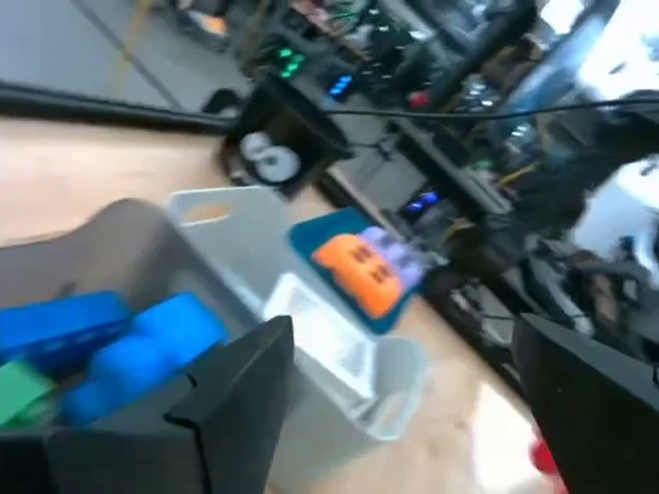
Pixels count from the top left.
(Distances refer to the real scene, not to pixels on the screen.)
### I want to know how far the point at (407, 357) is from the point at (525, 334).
26.5 centimetres

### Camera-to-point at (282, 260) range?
38.0 centimetres

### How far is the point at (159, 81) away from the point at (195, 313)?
281.7 centimetres

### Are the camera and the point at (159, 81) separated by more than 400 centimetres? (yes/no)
no

